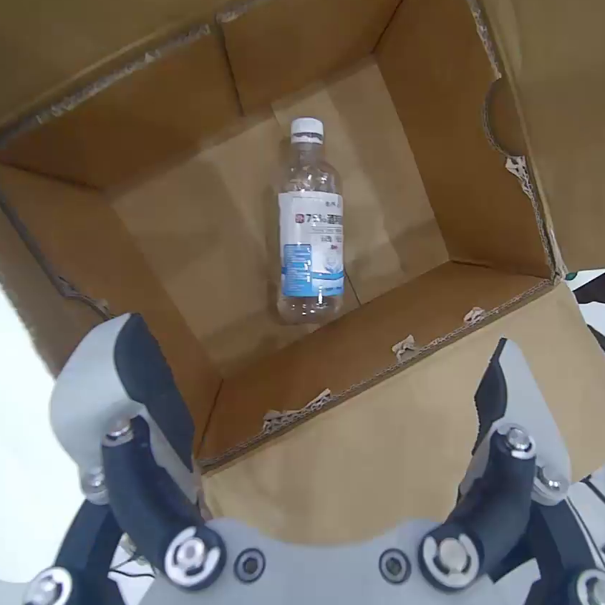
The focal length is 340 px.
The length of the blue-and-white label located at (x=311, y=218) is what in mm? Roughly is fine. about 90mm
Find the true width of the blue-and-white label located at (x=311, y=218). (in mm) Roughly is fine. about 55mm
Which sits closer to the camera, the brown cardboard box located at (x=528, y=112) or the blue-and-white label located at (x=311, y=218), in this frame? the brown cardboard box
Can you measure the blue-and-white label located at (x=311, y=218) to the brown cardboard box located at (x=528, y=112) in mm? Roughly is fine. about 169mm
